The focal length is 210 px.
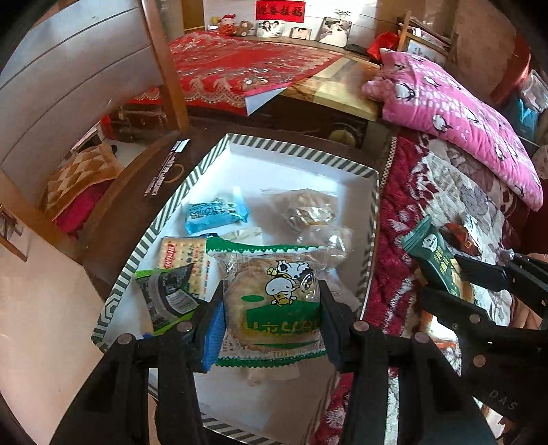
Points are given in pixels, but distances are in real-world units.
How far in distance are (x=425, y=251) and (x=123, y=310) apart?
0.272 meters

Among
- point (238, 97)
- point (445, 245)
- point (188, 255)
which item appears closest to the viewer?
point (445, 245)

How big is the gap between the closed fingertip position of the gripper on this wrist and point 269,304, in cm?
3.7

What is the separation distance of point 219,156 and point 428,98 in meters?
0.454

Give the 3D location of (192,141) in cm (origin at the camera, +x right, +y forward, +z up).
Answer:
(-14.5, 33.6, 16.0)

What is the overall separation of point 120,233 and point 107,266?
0.051 metres

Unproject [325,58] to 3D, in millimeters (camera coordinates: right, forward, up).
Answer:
(239, 695, 780)

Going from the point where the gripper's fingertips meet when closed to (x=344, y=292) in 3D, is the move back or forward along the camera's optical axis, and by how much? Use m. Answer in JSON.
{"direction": "forward", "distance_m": 0.042}

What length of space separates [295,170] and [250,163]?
2.65 inches

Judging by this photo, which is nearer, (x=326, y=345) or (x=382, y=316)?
(x=326, y=345)

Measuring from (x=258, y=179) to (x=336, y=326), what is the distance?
9.30 inches

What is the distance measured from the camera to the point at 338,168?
268mm

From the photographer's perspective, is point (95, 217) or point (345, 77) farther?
point (345, 77)

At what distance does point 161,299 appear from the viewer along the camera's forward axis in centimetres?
14.5

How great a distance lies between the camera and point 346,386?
0.558ft

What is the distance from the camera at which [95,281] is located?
0.202m

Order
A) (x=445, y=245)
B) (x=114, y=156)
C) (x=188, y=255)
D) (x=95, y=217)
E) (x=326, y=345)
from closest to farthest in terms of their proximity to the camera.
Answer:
(x=326, y=345) < (x=445, y=245) < (x=188, y=255) < (x=95, y=217) < (x=114, y=156)

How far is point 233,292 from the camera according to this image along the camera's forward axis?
3.73 inches

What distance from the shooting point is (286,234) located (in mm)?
235

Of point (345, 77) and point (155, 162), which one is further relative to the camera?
point (345, 77)

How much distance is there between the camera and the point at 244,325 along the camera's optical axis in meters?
0.095

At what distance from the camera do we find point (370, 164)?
1.028ft

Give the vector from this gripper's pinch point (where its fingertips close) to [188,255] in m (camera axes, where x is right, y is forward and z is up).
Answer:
(-0.086, 0.071, 0.009)

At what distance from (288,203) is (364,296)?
0.119 m

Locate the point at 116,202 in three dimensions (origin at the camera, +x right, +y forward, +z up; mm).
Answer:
(-249, 265, 45)

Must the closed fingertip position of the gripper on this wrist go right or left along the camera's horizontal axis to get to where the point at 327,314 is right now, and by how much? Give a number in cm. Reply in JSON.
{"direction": "right", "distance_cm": 2.4}

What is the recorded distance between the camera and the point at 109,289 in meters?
0.198
